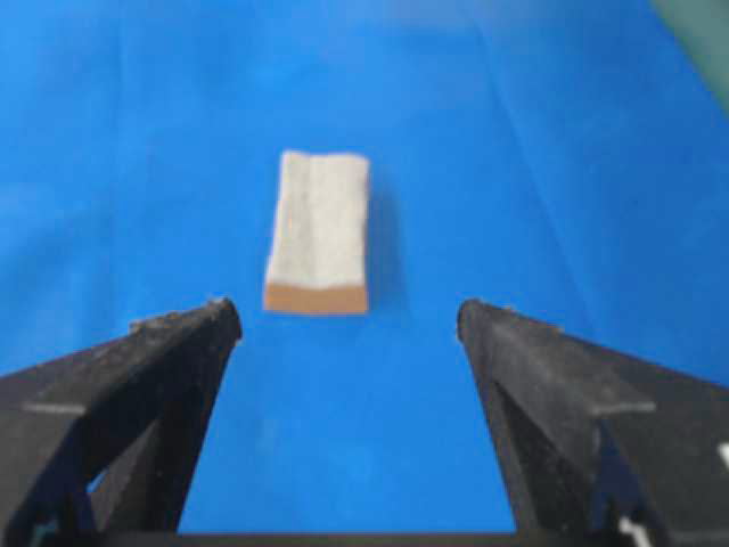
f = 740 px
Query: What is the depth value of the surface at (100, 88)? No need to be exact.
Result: 56 centimeters.
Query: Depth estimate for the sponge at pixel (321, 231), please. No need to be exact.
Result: 43 centimeters.
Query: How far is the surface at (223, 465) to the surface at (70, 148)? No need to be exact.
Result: 27 centimeters.
